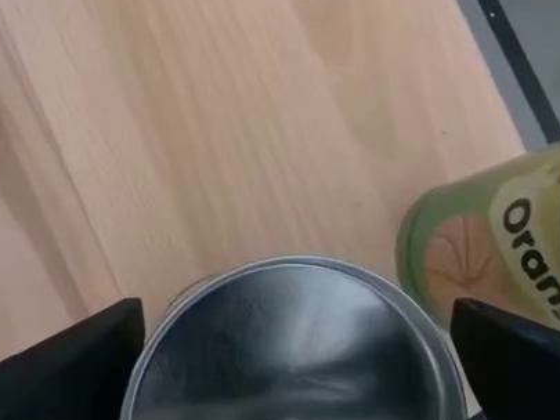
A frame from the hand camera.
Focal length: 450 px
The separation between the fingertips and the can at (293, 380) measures 0.9 in.
